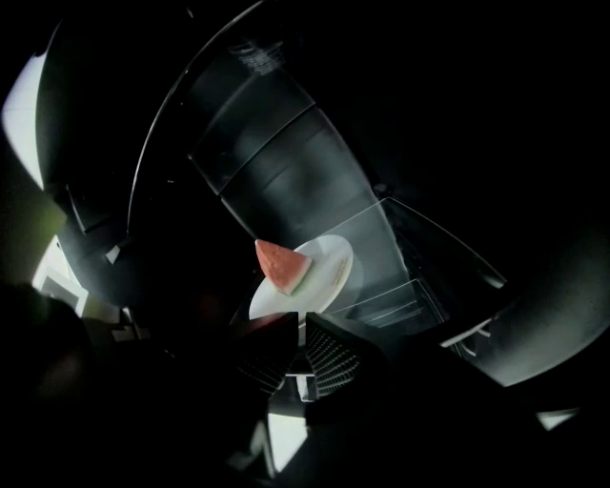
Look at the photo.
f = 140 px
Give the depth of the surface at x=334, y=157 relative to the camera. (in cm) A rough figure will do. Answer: around 24 centimeters
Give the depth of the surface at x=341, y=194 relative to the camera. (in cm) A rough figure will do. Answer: around 28 centimeters
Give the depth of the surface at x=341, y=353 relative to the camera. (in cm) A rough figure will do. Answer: around 6 centimeters
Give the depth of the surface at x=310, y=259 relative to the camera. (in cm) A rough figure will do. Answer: around 18 centimeters
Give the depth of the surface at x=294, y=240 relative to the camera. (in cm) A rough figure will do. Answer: around 34 centimeters
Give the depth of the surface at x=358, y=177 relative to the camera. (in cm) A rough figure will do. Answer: around 26 centimeters
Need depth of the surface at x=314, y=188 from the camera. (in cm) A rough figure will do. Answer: around 28 centimeters
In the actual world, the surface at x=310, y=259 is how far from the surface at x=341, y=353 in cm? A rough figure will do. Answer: around 12 centimeters
